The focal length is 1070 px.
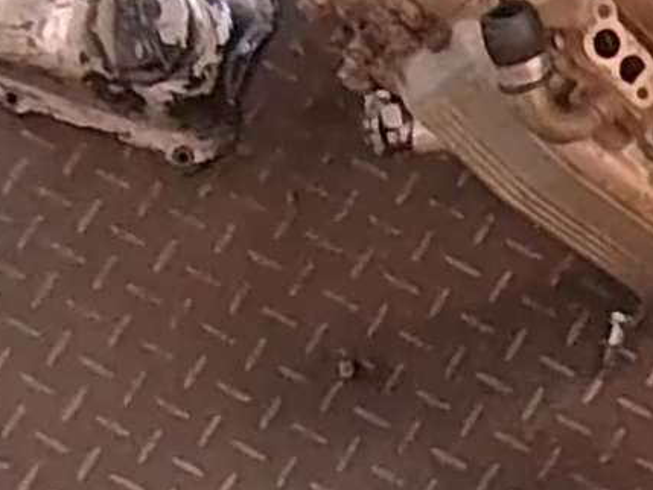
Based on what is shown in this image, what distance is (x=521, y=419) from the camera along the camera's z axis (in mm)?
671

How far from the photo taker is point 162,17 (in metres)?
0.647

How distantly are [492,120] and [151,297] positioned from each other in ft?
0.912

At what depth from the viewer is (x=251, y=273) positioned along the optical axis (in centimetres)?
70.4

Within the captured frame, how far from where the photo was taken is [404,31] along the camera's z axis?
530 mm

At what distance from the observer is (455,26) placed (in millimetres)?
523

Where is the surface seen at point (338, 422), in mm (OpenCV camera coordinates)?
(10, 114, 691)

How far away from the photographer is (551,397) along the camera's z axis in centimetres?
66.8

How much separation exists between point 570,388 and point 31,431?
13.95 inches

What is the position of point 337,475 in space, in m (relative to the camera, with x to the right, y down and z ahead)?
(0.008, 0.147, 0.686)

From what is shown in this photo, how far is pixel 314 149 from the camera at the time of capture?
2.293 ft

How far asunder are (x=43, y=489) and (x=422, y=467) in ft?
0.819

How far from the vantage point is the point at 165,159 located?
2.354 feet

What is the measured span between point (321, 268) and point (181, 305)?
0.096 meters

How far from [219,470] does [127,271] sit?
14.3 centimetres

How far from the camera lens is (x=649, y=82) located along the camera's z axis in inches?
19.63

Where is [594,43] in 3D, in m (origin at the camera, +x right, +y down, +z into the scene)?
(0.127, -0.095, 0.496)

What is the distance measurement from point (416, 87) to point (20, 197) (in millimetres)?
299
